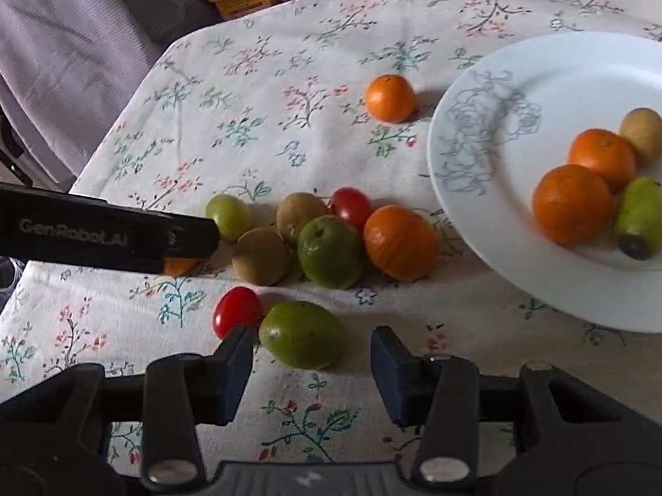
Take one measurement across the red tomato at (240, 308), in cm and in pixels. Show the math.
Real size ≈ 2.3 cm
Edges: (213, 318), (260, 302)
Apparent size = sqrt((260 - 213)^2 + (318 - 302)^2) = 50 px
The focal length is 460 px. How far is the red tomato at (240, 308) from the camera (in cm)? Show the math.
Distance = focal length * real size / apparent size = 460 * 2.3 / 50 = 21.2 cm
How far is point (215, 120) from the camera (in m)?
0.336
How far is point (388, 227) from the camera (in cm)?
18.5
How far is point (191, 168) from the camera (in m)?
0.308
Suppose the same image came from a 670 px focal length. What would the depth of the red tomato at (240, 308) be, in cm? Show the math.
Distance = focal length * real size / apparent size = 670 * 2.3 / 50 = 30.8 cm
